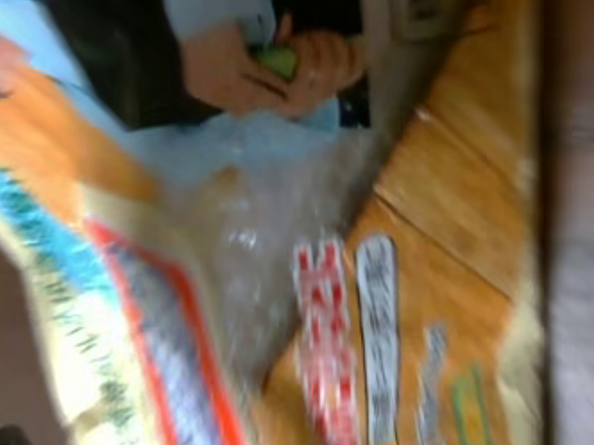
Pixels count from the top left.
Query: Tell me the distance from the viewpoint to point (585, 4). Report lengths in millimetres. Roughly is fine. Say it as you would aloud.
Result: Eighty-four millimetres
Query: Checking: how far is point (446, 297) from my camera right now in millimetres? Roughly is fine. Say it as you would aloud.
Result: One hundred eleven millimetres
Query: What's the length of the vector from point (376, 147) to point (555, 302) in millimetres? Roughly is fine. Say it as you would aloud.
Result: Forty-two millimetres
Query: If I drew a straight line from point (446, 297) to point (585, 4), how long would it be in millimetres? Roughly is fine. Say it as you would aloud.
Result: Fifty-five millimetres
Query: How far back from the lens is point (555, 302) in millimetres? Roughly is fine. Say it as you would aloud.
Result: One hundred two millimetres
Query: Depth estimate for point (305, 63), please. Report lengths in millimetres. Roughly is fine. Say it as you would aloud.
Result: One hundred three millimetres
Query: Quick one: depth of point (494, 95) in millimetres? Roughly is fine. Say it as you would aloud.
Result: Ninety-four millimetres
